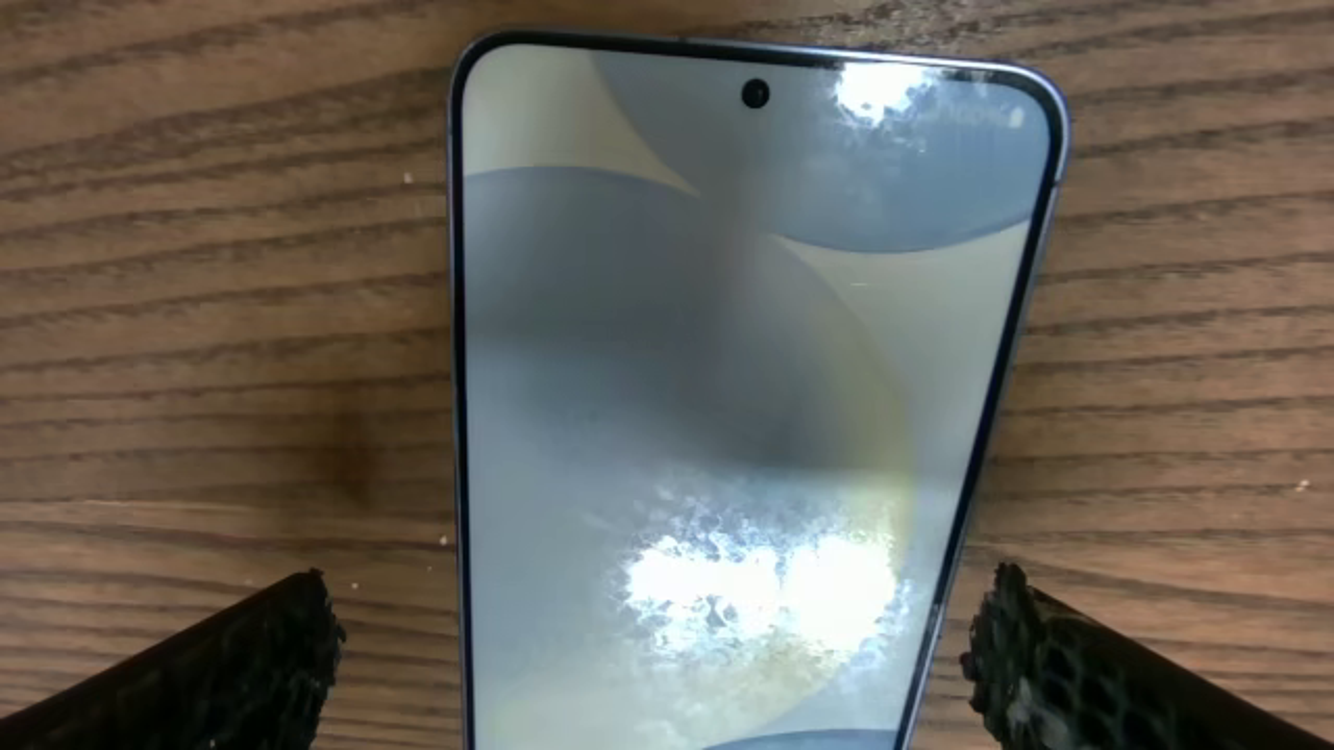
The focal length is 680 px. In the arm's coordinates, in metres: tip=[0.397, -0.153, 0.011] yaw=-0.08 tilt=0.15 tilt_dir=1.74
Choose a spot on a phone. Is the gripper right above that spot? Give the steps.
Phone: at (753, 211)
Going straight down, the gripper lands at: (665, 567)
Error right in the picture ≈ 0.012 m
Error up in the picture ≈ 0.055 m
Picture right, in the arm's axes = (cos(yaw), sin(yaw)) = (cos(-0.08), sin(-0.08)) = (0.997, -0.080)
Picture up, in the arm's axes = (-sin(yaw), cos(yaw)) = (0.080, 0.997)
Move = error right × picture right + error up × picture up = 0.012 × (0.997, -0.080) + 0.055 × (0.080, 0.997) = (0.016, 0.054) m
Target = tip + move = (0.397, -0.153) + (0.016, 0.054) = (0.413, -0.099) m
Length of the move = √(0.016² + 0.054²) = 0.056 m
Lined up (within 0.02 m)? 0.056 ≥ 0.02, so no
